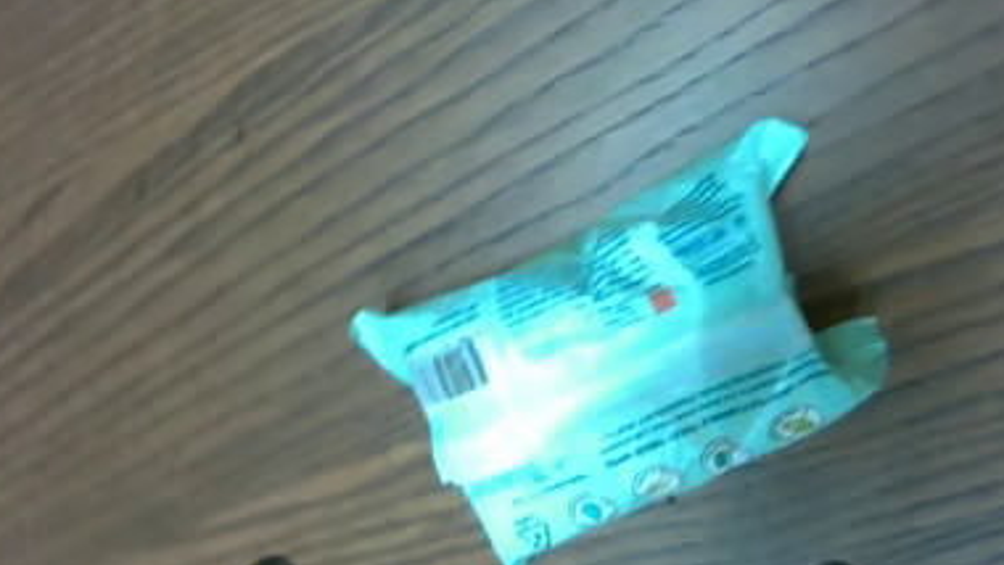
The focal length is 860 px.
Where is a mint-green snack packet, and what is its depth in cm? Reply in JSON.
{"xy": [616, 370], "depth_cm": 20.3}
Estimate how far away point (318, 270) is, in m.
0.255
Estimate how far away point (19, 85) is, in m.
0.271
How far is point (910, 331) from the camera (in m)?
0.218
